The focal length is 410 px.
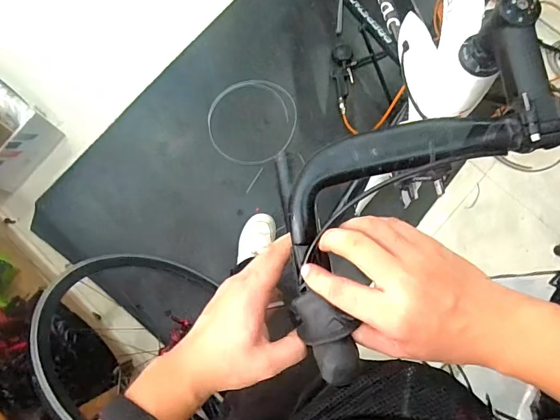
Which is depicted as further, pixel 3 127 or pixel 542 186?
pixel 542 186

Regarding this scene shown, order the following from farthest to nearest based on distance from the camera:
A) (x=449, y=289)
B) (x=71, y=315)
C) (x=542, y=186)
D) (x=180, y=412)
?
(x=542, y=186), (x=71, y=315), (x=180, y=412), (x=449, y=289)

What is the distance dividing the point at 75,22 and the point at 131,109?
510mm

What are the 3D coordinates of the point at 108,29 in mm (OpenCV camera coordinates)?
(-726, -763, 1733)

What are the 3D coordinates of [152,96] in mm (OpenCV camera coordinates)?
(-482, -428, 1550)

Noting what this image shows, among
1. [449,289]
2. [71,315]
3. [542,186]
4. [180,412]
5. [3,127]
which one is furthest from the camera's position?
[542,186]

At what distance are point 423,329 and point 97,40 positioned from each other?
1860 mm

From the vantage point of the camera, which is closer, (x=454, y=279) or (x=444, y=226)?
(x=454, y=279)

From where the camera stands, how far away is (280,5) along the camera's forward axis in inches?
60.42

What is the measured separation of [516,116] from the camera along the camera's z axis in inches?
13.45

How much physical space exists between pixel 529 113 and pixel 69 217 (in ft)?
4.751

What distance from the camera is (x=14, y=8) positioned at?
5.199 ft

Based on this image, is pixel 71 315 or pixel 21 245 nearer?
pixel 71 315

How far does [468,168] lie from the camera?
141.6 centimetres

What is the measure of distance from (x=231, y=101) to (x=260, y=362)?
1246 millimetres

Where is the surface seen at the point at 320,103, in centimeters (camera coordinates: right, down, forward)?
(14.4, -38.6, 147.7)

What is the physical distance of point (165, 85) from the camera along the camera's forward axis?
156.2 centimetres

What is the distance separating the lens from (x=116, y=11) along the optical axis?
1.749 m

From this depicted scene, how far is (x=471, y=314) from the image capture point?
0.273 meters

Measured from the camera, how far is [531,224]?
138.6 centimetres

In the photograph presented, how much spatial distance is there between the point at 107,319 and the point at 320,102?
1.027 meters

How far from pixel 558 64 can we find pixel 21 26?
2.054 meters

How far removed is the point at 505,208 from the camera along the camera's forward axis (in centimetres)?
139.8
